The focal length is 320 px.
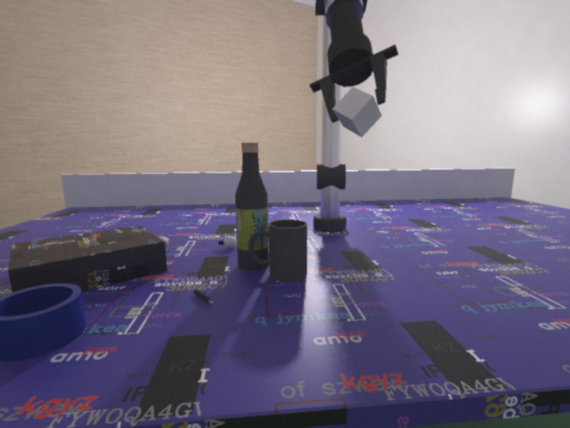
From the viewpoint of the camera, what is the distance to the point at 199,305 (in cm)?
46.0

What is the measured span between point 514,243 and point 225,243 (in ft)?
2.184

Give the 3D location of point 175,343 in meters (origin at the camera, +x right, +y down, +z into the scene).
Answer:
(-0.128, 0.151, 0.370)

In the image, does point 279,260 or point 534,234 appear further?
point 534,234

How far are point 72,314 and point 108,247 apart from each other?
0.615 feet

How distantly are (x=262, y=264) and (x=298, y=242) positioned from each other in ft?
0.271

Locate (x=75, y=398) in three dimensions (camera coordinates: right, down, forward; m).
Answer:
(-0.191, 0.168, 0.290)

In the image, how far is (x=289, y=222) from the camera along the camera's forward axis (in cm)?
58.1

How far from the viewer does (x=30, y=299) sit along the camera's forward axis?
0.404m

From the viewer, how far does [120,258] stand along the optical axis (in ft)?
1.752

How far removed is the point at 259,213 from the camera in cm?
56.8

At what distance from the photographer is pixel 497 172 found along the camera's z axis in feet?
4.547

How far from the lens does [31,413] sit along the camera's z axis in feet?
0.897

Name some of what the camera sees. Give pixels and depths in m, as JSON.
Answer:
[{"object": "box", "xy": [87, 259], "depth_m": 0.504}, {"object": "bottle", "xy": [251, 210], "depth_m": 0.562}, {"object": "mug", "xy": [284, 250], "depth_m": 0.525}]

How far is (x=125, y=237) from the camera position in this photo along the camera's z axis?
1.978 feet

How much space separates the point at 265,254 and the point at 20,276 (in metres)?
0.369

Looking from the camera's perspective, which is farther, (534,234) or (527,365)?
(534,234)

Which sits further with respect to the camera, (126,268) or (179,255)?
(179,255)
